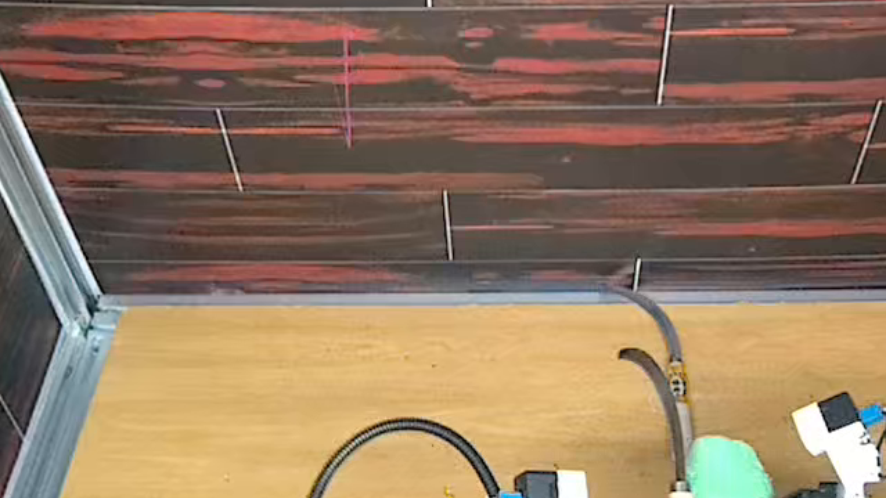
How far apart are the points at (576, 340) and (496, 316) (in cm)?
10.4
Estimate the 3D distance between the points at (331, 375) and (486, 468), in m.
0.45
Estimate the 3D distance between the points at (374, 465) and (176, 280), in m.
0.60
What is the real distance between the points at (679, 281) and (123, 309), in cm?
68.1
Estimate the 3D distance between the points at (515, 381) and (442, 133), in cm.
28.3
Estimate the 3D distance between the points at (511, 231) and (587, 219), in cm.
8.8
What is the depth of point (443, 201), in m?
1.14
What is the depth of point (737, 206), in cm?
113.6
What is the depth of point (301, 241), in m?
1.19
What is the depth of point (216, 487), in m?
1.06
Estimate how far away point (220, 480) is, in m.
1.06
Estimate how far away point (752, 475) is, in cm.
80.0
